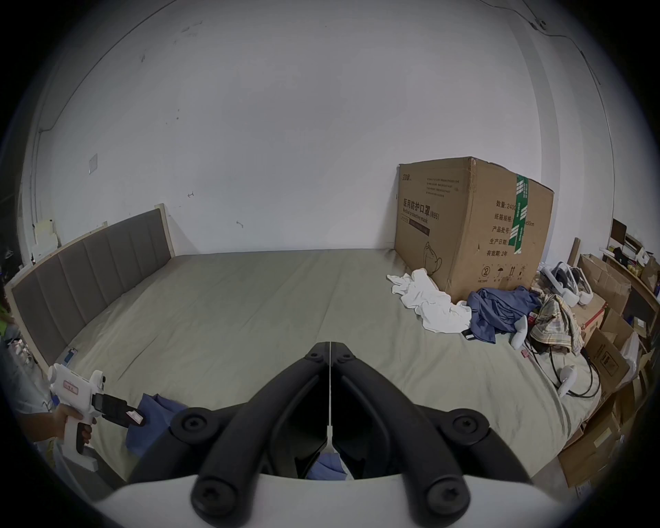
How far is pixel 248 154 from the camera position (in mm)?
920

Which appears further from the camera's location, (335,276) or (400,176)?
(400,176)

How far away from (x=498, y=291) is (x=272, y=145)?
124.4cm

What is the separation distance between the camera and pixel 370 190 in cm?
102.6

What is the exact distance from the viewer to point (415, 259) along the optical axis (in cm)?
83.7

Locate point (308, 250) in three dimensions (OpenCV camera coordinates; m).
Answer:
(-0.123, -0.085, 1.126)

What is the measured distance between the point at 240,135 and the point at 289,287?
891 millimetres

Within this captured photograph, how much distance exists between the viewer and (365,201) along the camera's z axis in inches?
41.39

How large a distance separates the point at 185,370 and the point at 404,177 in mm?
1185

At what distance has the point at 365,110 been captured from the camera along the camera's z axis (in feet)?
2.723

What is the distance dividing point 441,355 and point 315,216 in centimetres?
91.6

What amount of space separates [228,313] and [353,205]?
835 mm

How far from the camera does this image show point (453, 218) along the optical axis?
0.531 meters

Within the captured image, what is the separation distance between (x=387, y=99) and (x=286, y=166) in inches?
27.14

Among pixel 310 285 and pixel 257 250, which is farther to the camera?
pixel 257 250

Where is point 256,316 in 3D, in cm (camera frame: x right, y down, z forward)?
(-22.8, 16.1, 57.3)

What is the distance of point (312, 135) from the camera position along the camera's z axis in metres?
0.894

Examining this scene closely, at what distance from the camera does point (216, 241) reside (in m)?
1.122

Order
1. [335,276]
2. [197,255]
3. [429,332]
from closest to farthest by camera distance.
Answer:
[429,332] → [335,276] → [197,255]

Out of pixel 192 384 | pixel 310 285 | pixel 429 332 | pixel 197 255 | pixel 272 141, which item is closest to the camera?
pixel 192 384

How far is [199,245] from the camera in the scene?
1124 millimetres

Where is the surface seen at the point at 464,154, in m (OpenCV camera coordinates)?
(0.847, -0.690, 0.905)

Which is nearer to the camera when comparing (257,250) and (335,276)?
(335,276)
